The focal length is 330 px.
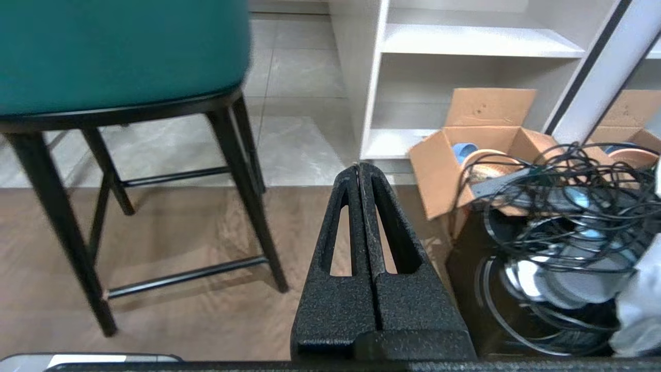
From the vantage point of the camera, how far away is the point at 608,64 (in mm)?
831

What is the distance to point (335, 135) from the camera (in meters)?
1.33

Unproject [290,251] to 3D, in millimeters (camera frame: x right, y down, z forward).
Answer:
(-114, 179, 924)

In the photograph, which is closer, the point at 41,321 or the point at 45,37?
the point at 45,37

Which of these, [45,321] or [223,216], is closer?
[45,321]

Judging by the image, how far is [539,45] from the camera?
0.88m

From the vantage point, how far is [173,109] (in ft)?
1.44

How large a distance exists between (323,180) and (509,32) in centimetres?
70.8

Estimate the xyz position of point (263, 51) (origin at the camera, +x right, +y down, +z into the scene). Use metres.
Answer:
(-0.393, -0.775, 1.897)

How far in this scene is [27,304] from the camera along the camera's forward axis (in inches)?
30.81

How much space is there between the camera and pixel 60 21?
0.32m

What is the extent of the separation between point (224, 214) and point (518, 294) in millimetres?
791

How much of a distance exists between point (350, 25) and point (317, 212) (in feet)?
2.42

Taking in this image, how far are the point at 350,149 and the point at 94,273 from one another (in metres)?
0.88

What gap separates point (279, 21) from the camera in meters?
2.25

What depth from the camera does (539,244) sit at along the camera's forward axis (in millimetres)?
596

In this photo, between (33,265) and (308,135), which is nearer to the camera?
(33,265)

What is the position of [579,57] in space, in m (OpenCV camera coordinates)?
(0.661, -0.348, 0.875)

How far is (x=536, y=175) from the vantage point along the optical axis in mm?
732

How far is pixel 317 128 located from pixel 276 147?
20.3cm

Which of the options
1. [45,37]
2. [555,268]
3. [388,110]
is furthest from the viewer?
[388,110]

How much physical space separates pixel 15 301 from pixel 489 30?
4.660 ft

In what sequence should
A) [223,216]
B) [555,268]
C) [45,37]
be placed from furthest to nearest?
[223,216] → [555,268] → [45,37]
